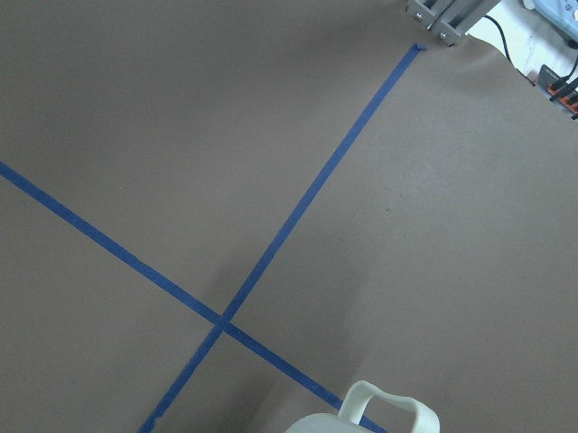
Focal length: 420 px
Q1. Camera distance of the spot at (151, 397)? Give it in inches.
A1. 15 inches.

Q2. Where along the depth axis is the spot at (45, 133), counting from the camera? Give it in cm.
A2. It's about 39 centimeters away.

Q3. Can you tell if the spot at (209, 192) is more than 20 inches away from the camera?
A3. no

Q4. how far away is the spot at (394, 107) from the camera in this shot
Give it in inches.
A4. That's 17 inches.

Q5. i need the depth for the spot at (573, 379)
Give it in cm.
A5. Roughly 45 centimeters from the viewpoint.

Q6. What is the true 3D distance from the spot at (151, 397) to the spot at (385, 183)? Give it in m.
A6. It's about 0.30 meters.

